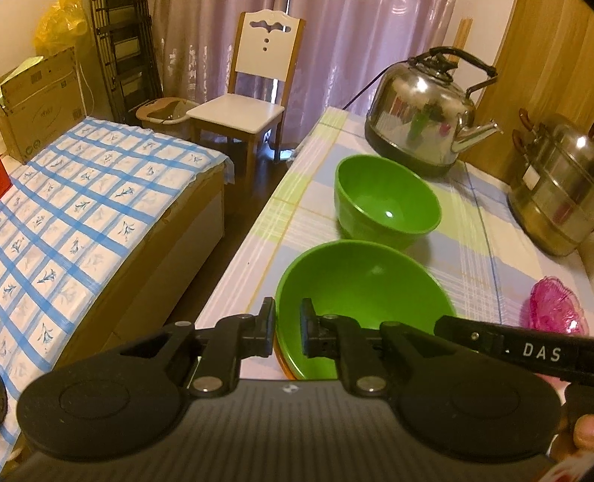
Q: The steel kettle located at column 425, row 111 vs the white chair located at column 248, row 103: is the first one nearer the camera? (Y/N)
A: Y.
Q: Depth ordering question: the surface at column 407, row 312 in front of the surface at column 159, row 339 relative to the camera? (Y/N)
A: N.
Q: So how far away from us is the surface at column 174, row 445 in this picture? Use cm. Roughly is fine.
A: 4 cm.
